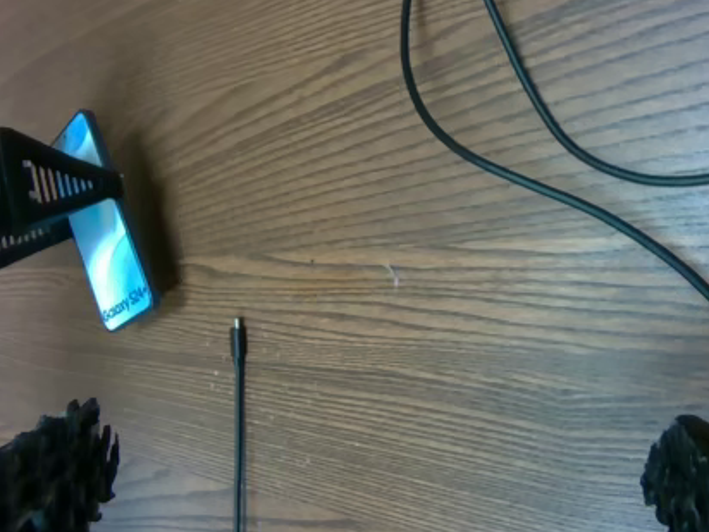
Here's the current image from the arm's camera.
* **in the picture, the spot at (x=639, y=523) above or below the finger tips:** below
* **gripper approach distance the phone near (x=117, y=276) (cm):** 28.5
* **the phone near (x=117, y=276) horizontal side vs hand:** left
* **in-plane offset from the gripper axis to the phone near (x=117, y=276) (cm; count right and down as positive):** [-20.4, 12.4]
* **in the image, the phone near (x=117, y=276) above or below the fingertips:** above
